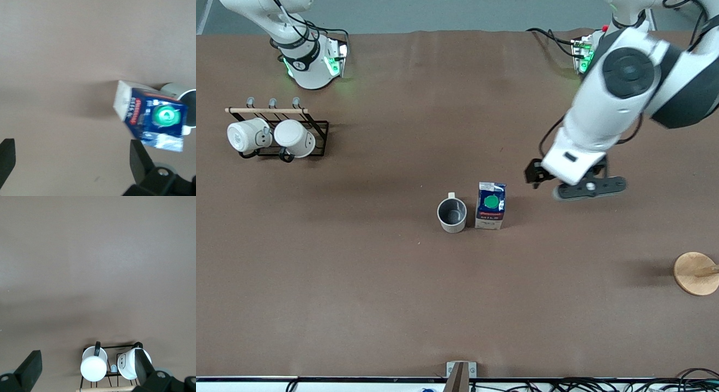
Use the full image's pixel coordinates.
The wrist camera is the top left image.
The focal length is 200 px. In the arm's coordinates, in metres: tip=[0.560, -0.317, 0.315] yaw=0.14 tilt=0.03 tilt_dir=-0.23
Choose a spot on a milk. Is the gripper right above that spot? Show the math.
Milk: at (155, 115)
Where the gripper would land: (76, 89)
Gap right in the image ≈ 0.120 m
Gap up in the image ≈ -0.012 m
Image right, in the arm's axes = (cos(yaw), sin(yaw)) = (cos(0.14), sin(0.14)) = (0.990, 0.140)
Image up, in the arm's axes = (-sin(yaw), cos(yaw)) = (-0.140, 0.990)
Move = gap right × image right + gap up × image up = 0.120 × (0.990, 0.140) + (-0.012) × (-0.140, 0.990) = (0.120, 0.005) m
New position = tip + move = (0.560, -0.317) + (0.120, 0.005) = (0.680, -0.312) m
Length of the move = √(0.120² + 0.005²) = 0.120 m
Lined up (within 0.02 m)? 0.120 ≥ 0.02, so no
